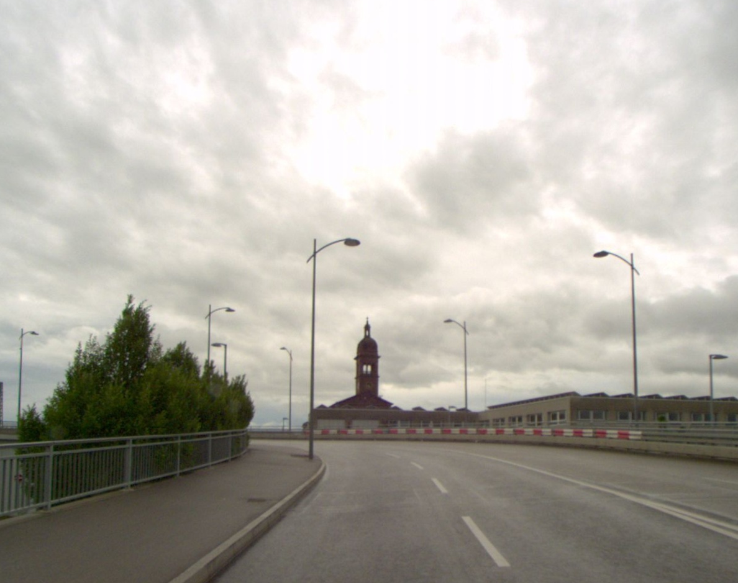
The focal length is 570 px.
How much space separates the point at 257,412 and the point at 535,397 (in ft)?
172

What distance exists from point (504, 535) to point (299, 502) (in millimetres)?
5146

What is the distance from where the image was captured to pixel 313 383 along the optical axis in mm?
21394

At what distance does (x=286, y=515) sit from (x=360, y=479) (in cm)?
621

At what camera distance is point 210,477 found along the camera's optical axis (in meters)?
13.5

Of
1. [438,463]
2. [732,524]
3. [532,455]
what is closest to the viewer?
[732,524]

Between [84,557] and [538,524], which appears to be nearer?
[84,557]

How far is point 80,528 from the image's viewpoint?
286 inches

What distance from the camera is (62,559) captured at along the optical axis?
19.1 feet

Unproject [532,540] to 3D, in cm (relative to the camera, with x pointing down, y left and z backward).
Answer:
(322, -217, -688)

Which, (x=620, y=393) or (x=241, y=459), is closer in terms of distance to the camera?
(x=241, y=459)

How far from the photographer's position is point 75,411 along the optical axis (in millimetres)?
11667

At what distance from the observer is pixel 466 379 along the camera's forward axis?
39.7m

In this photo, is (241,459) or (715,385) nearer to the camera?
(241,459)

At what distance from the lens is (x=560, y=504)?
9636 mm

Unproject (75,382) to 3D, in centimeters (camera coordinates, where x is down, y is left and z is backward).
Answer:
(195, 624, -1217)

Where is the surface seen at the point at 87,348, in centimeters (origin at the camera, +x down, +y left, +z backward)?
(127, 613, -1265)

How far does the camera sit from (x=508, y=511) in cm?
916

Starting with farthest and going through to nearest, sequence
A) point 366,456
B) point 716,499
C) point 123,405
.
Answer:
point 366,456 → point 123,405 → point 716,499

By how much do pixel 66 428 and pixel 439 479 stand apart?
8.97 metres

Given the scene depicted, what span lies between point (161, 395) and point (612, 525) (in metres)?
9.71

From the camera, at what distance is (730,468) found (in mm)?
15805

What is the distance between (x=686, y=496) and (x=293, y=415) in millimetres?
45324
